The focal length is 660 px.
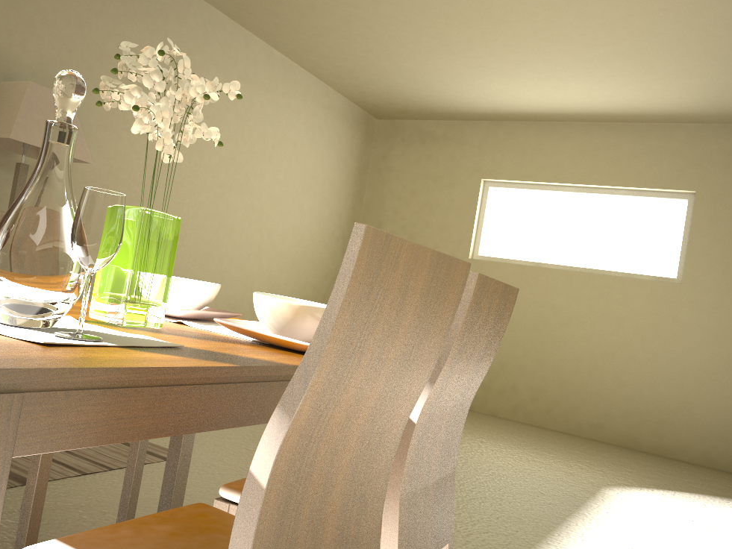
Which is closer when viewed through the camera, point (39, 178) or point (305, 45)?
point (39, 178)

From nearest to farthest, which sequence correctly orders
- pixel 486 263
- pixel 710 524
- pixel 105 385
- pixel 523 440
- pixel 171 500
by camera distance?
1. pixel 105 385
2. pixel 171 500
3. pixel 710 524
4. pixel 523 440
5. pixel 486 263

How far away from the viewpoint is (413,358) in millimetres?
1021

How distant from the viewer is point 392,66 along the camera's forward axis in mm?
5828

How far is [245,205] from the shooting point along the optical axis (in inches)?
229

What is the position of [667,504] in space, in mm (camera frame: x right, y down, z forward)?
(1842, 1406, 4026)

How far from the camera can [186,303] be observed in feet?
5.87

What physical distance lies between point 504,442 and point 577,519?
1835 millimetres

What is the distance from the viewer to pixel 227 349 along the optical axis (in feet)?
4.17

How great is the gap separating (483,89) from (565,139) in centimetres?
109

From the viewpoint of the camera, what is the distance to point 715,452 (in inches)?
220

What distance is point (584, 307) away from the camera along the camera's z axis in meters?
6.24

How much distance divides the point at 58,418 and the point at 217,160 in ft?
16.0

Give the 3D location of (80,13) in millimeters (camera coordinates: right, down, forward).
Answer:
(-1812, -1662, 4223)

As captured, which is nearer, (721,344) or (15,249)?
(15,249)

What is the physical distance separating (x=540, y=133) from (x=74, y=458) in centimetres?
527

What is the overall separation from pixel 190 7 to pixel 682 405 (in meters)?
5.21

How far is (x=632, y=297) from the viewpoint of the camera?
6052mm

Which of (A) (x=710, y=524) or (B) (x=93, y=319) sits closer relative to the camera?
(B) (x=93, y=319)

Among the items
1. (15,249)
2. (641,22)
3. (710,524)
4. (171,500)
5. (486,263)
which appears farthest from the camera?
(486,263)

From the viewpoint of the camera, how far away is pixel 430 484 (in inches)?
57.6

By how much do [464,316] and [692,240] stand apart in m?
5.33

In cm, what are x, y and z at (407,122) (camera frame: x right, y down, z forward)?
(46, -170, 740)
